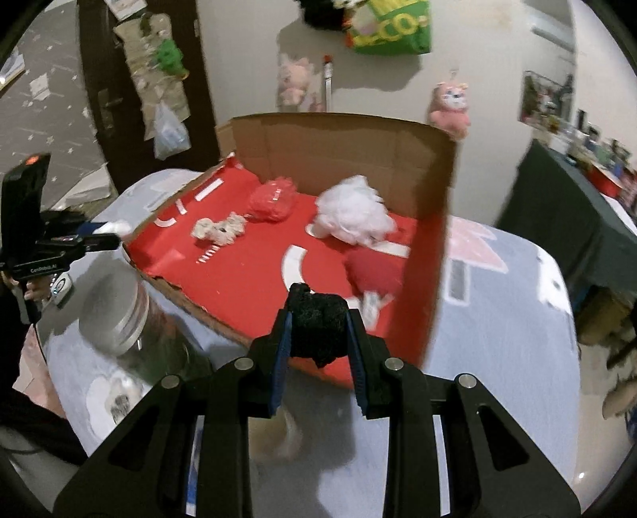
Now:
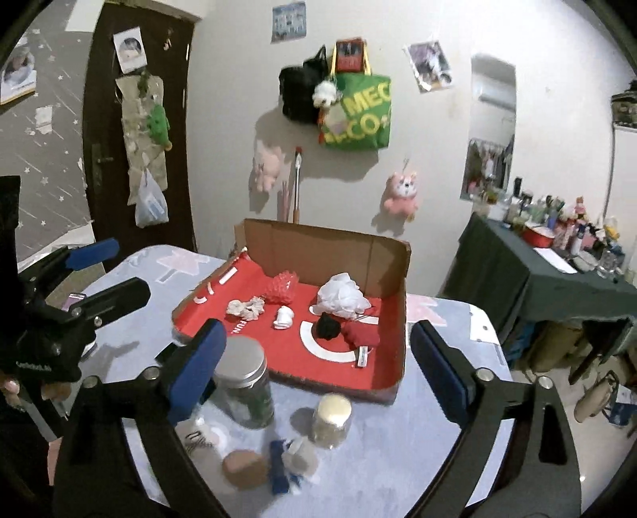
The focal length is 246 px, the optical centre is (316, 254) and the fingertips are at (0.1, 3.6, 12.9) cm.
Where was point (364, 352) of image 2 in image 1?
[372, 302]
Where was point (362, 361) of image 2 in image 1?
[368, 317]
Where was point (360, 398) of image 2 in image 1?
[345, 388]
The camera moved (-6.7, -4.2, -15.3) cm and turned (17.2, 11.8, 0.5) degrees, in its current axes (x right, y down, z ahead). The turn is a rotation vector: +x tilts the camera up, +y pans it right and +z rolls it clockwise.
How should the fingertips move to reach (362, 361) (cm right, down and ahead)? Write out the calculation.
In image 1: (368, 317)
Lens distortion: too large to triangulate
Depth by eye ≈ 34.8 cm
Right of the camera ≈ 7.1 cm
Down from the camera ≈ 16.4 cm
Offset = (right, down, depth) - fingertips = (7.1, 16.4, 34.8) - (0.1, 3.6, 12.9) = (7.0, 12.8, 21.9) cm
Would closing now pinch that exact spot? no
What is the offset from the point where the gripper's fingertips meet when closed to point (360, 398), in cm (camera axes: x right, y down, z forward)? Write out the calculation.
In image 1: (345, 388)
Lens distortion: too large to triangulate
Depth by eye ≈ 29.3 cm
Right of the camera ≈ 6.1 cm
Down from the camera ≈ 19.8 cm
Offset = (right, down, depth) - fingertips = (6.1, 19.8, 29.3) - (0.1, 3.6, 12.9) = (6.0, 16.2, 16.4) cm
Would closing now pinch that exact spot? no
